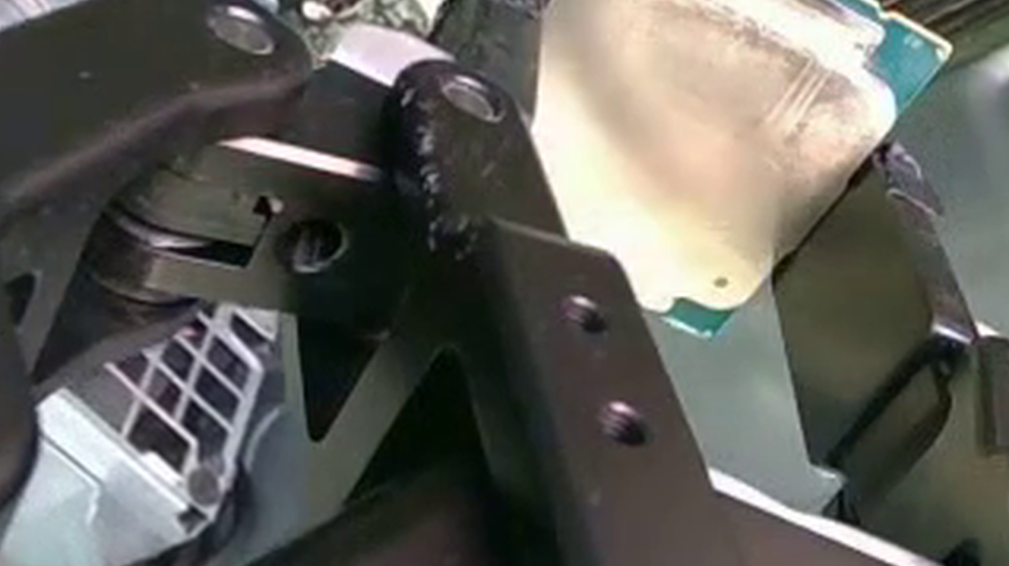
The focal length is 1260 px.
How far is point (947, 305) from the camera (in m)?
0.128
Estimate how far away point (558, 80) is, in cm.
14.0
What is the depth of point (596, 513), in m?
0.070
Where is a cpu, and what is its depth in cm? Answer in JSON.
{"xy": [710, 86], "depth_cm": 14.0}
